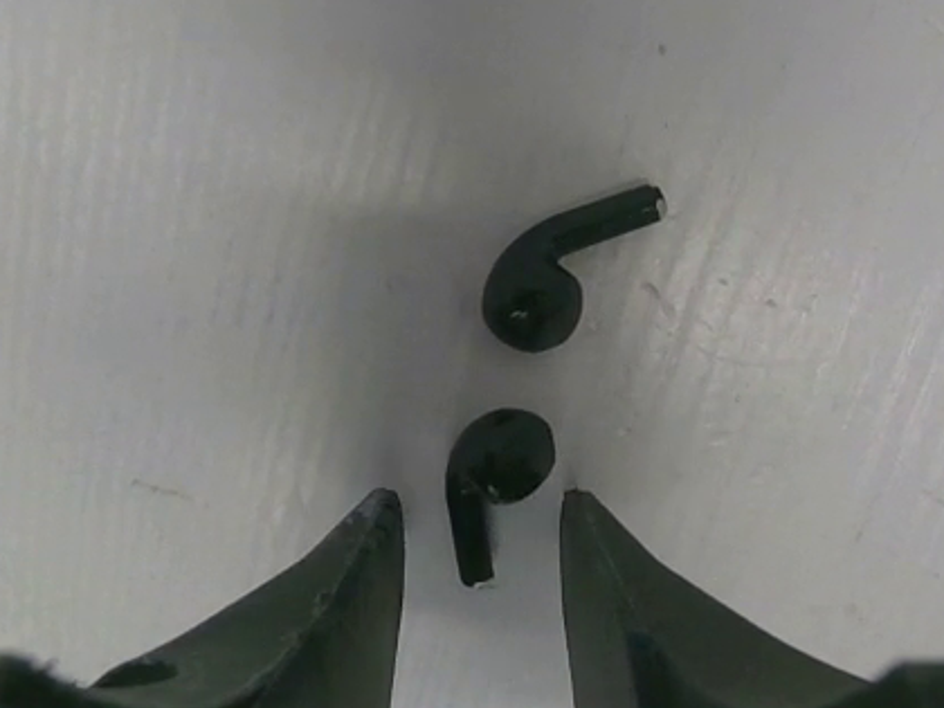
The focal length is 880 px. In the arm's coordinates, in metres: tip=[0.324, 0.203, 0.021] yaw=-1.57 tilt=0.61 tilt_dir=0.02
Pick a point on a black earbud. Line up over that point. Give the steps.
Black earbud: pixel (500, 461)
Where the gripper would land: (482, 510)
Error right in the image ≈ 0.003 m
Error up in the image ≈ 0.009 m
Image right, in the arm's axes = (cos(yaw), sin(yaw)) = (cos(-1.57), sin(-1.57)) = (0.001, -1.000)
Image up, in the arm's axes = (-sin(yaw), cos(yaw)) = (1.000, 0.001)
Move = error right * image right + error up * image up = 0.003 * (0.001, -1.000) + 0.009 * (1.000, 0.001) = (0.009, -0.003) m
New position = tip + move = (0.324, 0.203) + (0.009, -0.003) = (0.333, 0.200) m
Distance to move = sqrt(0.009^2 + (-0.003)^2) = 0.009 m
Lined up to begin with (within 0.02 m)? 0.009 < 0.02, so yes
